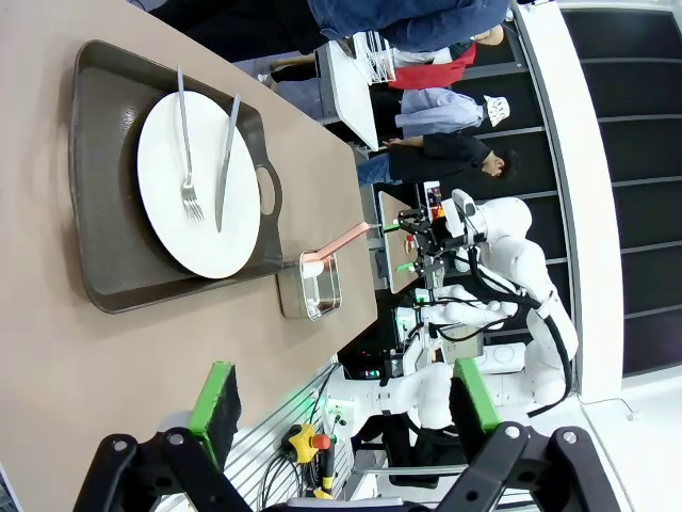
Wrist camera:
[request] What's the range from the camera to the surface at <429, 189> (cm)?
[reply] 418.2 centimeters.
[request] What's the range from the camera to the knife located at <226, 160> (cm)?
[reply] 53.6 centimeters.
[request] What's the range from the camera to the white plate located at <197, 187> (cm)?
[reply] 48.4 centimeters.
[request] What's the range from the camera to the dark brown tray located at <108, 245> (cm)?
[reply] 34.7 centimeters.
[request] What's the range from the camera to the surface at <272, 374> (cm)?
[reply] 62.0 centimeters.
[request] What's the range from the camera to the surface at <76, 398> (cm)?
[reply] 28.3 centimeters.
